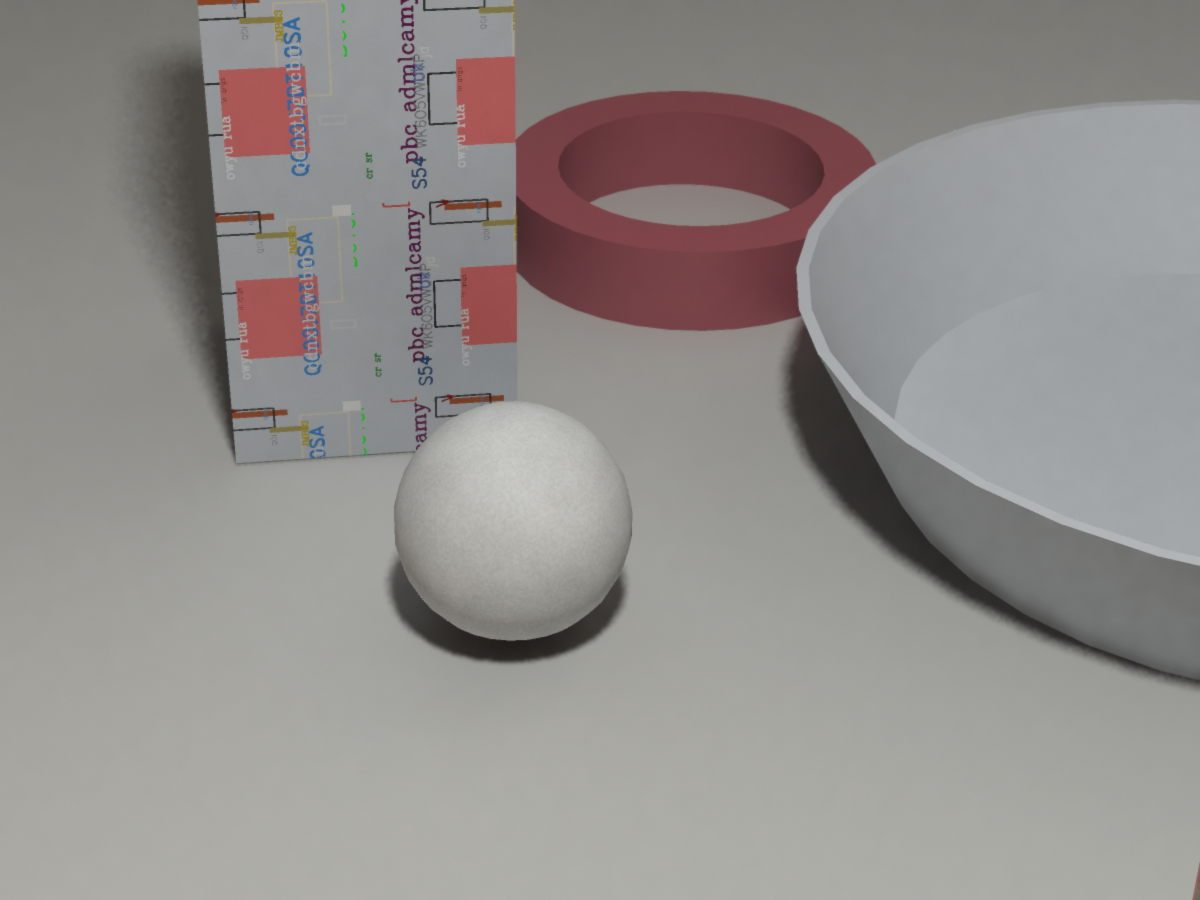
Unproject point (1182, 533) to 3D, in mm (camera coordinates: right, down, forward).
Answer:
(136, 20, 545)

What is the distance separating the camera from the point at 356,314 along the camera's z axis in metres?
0.555

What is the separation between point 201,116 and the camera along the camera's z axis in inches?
29.44

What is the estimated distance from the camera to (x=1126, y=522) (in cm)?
54.9

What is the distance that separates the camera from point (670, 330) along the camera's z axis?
63.3 centimetres

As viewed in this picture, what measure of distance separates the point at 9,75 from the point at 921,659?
0.412 metres

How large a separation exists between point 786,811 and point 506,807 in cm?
5.6

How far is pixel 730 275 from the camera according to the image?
0.625 metres

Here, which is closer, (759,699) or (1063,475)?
(759,699)

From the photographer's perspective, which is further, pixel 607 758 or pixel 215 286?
pixel 215 286

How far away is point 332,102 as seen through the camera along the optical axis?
20.68 inches

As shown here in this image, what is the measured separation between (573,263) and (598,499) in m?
0.158

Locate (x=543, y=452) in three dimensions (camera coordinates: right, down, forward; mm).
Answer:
(-12, 1, 487)

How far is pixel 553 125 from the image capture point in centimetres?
68.7

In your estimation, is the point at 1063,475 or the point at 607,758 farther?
the point at 1063,475

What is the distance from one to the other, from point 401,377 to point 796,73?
26.9cm

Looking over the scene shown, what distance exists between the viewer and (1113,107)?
652mm
